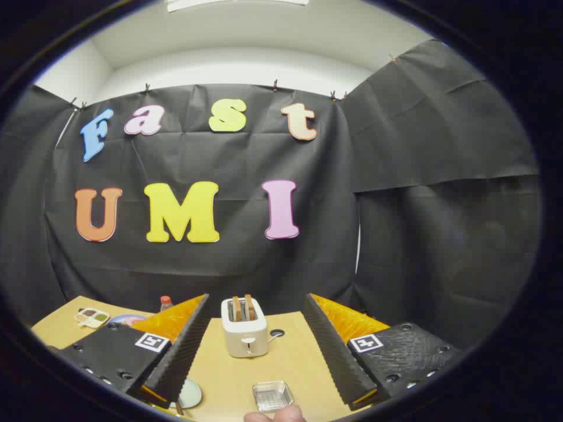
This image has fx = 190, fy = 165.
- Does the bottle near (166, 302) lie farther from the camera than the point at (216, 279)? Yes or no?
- no
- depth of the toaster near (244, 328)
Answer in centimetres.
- Somewhere near 39.6 centimetres.
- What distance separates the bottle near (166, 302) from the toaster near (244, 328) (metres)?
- It's about 0.249 metres.
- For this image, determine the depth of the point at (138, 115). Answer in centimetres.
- I'd say 70.6 centimetres.
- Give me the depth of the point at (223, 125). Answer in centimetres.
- It's 87.4 centimetres away.
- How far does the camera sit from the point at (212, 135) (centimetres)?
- That's 84.5 centimetres.
